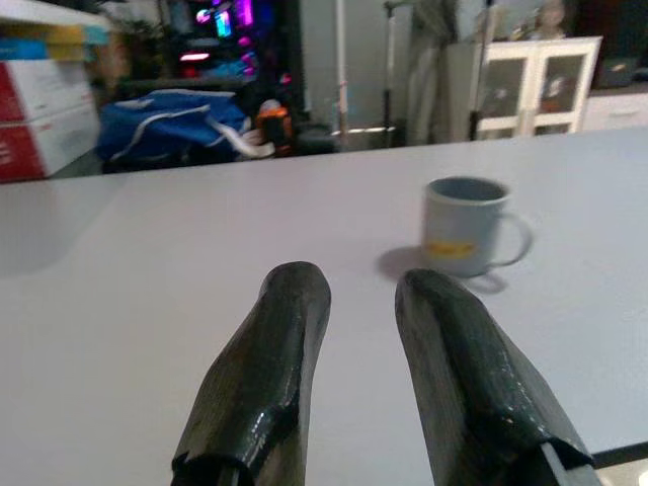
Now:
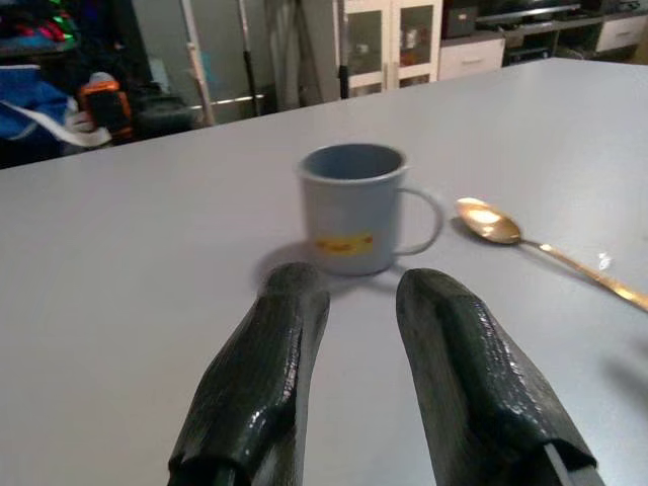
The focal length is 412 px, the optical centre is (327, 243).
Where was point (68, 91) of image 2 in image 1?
[247, 113]
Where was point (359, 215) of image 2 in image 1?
[464, 228]
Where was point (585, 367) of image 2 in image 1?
[629, 368]
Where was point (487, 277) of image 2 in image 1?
[564, 295]
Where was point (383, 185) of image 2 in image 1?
[485, 209]
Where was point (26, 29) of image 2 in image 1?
[223, 64]
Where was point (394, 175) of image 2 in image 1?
[495, 202]
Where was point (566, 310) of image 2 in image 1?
[628, 329]
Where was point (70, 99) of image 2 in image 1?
[246, 119]
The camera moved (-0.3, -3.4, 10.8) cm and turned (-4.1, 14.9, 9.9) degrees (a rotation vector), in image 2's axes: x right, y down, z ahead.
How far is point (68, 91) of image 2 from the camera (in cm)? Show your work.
In image 1: (247, 113)
Lens distortion: small
Corrected for the turn = (247, 113) rotated by (4.1, -14.9, -9.9) degrees = (96, 93)
Disparity in x = 96 - 68 = 28 px
Pixels from centre = 96 - 327 = -231 px
Depth = (focal length * move right - pixels from centre * move ahead) / disparity = (412 * (-0.3) - (-231) * 10.8) / 28 = (-123.6 - (-2494.8)) / 28 = 2371.2 / 28 = 84.7 cm
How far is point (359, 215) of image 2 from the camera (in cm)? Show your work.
In image 1: (464, 228)
Lens distortion: small
Corrected for the turn = (464, 228) rotated by (4.1, -14.9, -9.9) degrees = (346, 186)
Disparity in y = 186 - 215 = -29 px
Pixels from centre = 186 - 243 = -57 px
Depth = (focal length * move down - pixels from centre * move ahead) / disparity = (412 * (-3.4) - (-57) * 10.8) / (-29) = (-1400.8 - (-615.6)) / (-29) = -785.2 / (-29) = 27.1 cm
